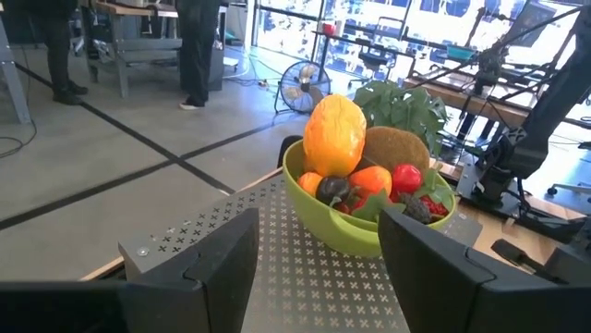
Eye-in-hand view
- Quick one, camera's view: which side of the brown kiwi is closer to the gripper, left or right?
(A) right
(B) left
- B
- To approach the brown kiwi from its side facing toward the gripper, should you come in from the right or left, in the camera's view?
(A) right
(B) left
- B
